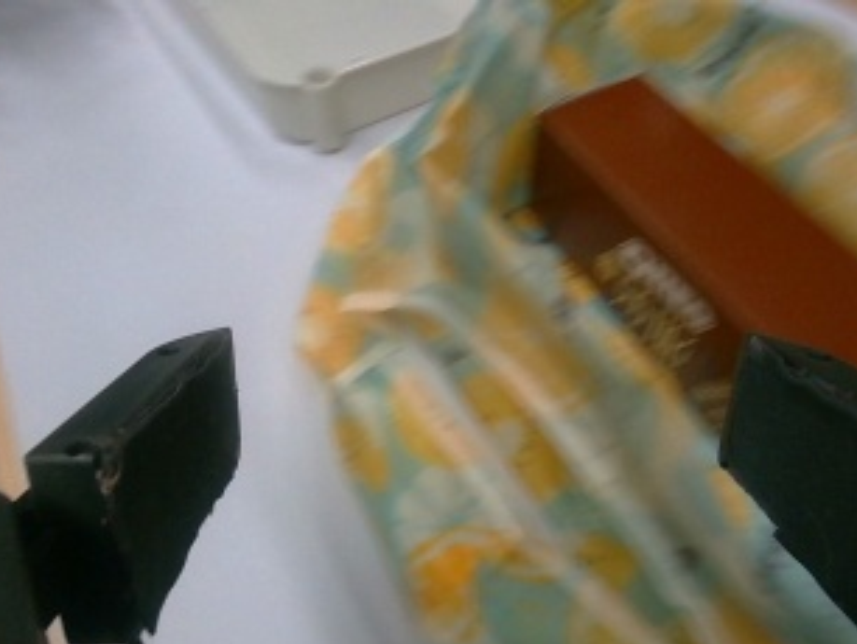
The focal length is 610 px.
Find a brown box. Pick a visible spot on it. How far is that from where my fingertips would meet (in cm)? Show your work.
Where the fingertips would meet: at (466, 382), depth ≈ 11.2 cm
Brown box: at (715, 267), depth ≈ 18.1 cm
Forward = object depth − fingertip depth = 18.1 − 11.2 = 6.9 cm
Right of the fingertips ≈ 8.0 cm
Down from the fingertips ≈ -2.9 cm
Total distance = √(forward² + right² + down²) = √(6.9² + 8.0² + (-2.9)²) = 11.0 cm
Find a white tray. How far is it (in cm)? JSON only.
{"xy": [340, 49], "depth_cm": 34.9}
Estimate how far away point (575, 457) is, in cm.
18.1
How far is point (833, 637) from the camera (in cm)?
13.0
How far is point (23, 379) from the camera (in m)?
0.226
